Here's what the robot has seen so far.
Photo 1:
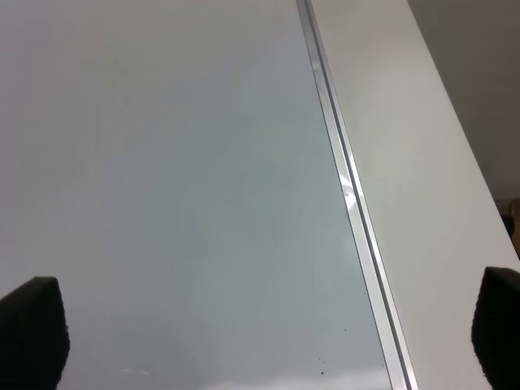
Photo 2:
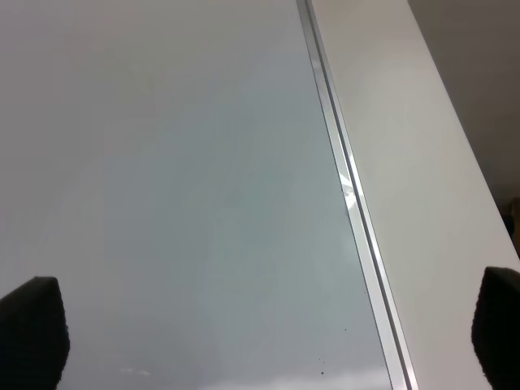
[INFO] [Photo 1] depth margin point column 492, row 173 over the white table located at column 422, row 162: 0.616 metres.
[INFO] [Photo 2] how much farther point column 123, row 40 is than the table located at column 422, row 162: 0.104 metres.
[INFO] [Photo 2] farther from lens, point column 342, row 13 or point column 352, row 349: Point column 342, row 13.
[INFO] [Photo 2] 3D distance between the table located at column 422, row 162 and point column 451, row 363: 0.185 metres.
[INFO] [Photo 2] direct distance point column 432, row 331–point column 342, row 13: 0.391 metres.
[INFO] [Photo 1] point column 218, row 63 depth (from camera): 0.546 metres.
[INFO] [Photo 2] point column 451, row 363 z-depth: 0.352 metres.
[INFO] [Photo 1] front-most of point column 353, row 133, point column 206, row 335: Point column 206, row 335.
